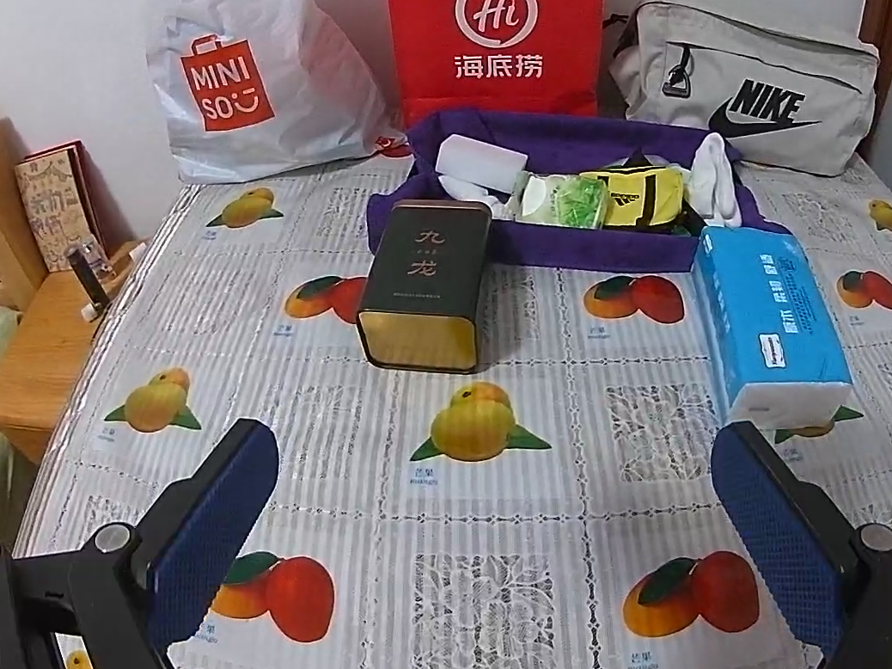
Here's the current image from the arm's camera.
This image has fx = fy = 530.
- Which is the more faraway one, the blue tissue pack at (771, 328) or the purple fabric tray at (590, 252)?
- I'd go with the purple fabric tray.
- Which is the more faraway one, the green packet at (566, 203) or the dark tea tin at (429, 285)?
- I'd go with the green packet.
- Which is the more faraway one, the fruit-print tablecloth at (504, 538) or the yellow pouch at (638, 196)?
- I'd go with the yellow pouch.
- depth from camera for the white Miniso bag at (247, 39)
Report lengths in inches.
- That's 16.5 inches.
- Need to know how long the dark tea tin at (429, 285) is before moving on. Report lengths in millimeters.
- Probably 131 millimeters.
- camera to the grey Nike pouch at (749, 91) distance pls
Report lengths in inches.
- 21.0 inches.
